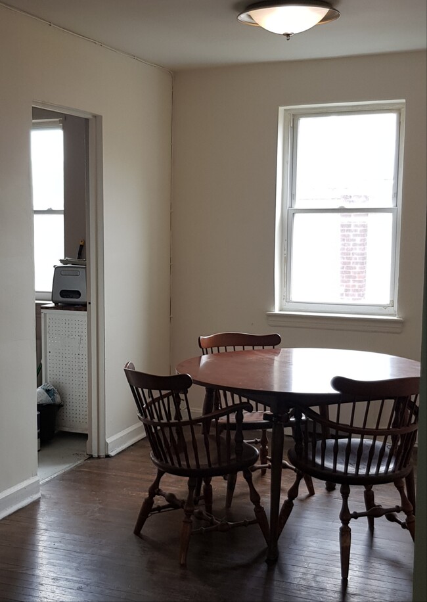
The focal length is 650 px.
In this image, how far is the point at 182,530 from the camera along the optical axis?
2.97m

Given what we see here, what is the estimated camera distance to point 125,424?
4664mm

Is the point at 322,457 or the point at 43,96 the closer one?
the point at 322,457

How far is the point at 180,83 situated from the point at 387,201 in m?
1.84

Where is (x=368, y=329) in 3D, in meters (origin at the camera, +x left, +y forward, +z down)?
(-1.12, 4.65, 0.21)

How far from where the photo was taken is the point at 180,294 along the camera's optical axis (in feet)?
17.0

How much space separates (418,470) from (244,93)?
3.54m

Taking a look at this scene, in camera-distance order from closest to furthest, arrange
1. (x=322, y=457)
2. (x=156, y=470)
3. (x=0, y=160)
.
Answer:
(x=322, y=457) < (x=0, y=160) < (x=156, y=470)

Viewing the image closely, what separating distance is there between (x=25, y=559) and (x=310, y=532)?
1402 mm

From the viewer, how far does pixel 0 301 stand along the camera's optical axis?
344cm

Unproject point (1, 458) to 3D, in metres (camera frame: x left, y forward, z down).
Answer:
(1.14, 3.47, 0.85)

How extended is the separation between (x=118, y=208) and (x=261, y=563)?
2.52 m

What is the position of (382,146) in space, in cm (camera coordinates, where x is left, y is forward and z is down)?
(-123, 468, -112)

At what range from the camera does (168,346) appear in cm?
521

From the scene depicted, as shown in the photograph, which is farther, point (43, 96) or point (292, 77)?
point (292, 77)

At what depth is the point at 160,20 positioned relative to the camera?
12.3 feet

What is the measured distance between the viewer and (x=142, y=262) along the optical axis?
15.7 feet

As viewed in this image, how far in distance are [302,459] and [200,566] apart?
0.67 m

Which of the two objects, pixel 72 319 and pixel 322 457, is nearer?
pixel 322 457

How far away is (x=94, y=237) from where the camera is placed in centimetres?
429

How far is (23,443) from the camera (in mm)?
3635

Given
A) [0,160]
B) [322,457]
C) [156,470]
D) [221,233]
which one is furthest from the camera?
[221,233]

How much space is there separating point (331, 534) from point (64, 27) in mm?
3229
